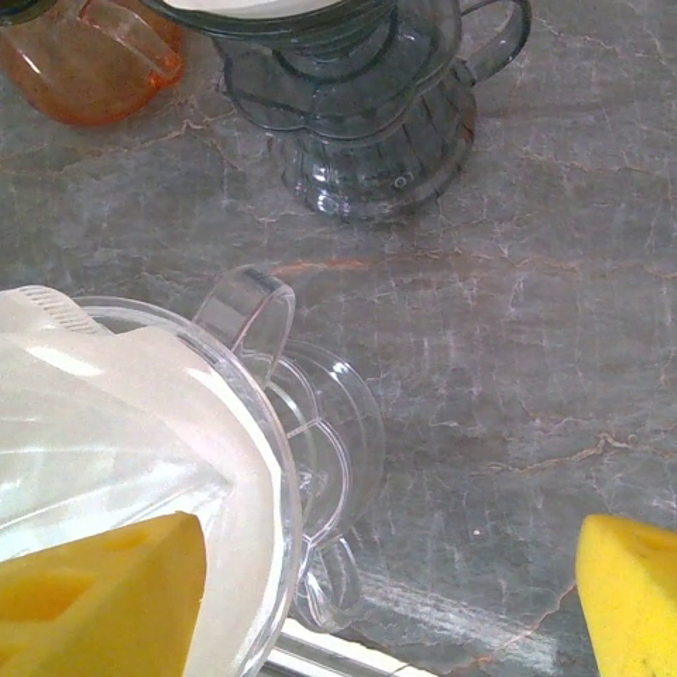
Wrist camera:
**Question:** How far away along the pointing direction is the orange cup at pixel (x=89, y=58) from the gripper fingertips?
[A] 20.2 inches [B] 44.0 inches [C] 9.3 inches [D] 4.3 inches
**Answer:** [C] 9.3 inches

**Question:** left/right + up/down from the tool axis to the orange cup at pixel (x=89, y=58)
[A] 5.9 inches to the left, 3.0 inches down [B] 5.9 inches to the left, 3.0 inches up [C] 5.9 inches to the right, 3.0 inches down [D] 5.9 inches to the right, 3.0 inches up
**Answer:** [B] 5.9 inches to the left, 3.0 inches up

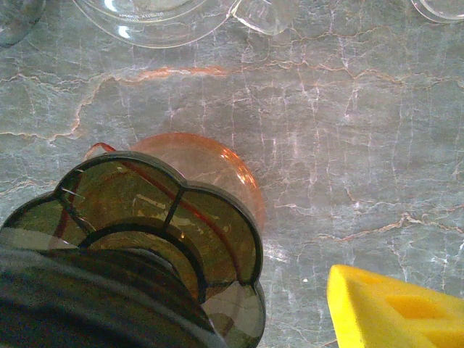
**Question:** How far away along the pointing direction is the pink server at pixel (x=217, y=171) from the gripper fingertips?
[A] 2.4 inches [B] 3.8 inches
**Answer:** [B] 3.8 inches

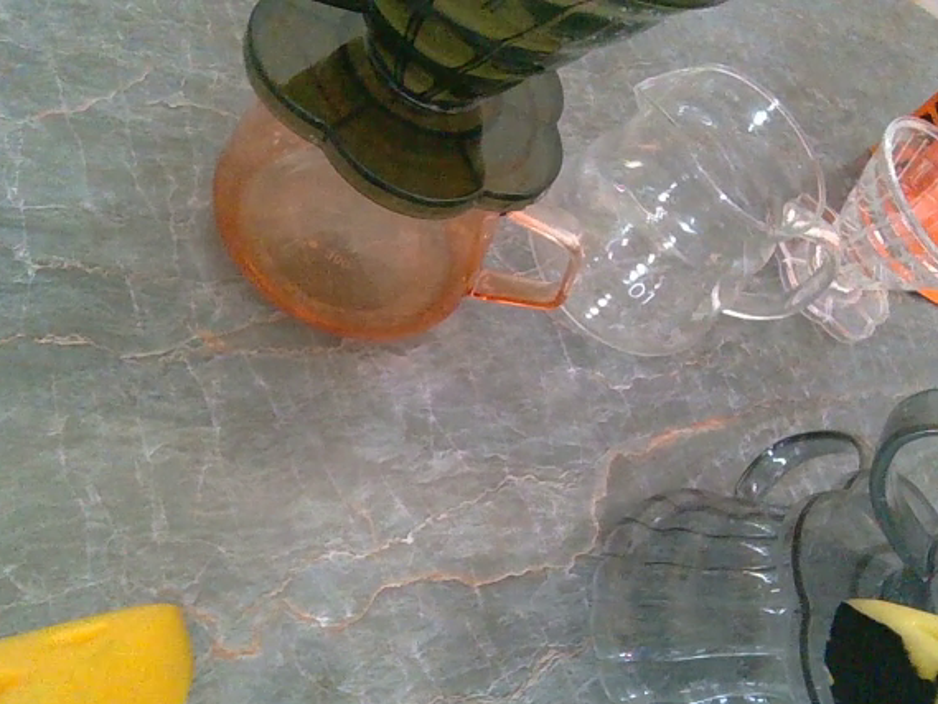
**Question:** How far away along the pointing direction is the dark dripper at pixel (x=409, y=98) from the gripper fingertips?
[A] 4.5 inches [B] 9.1 inches
**Answer:** [A] 4.5 inches

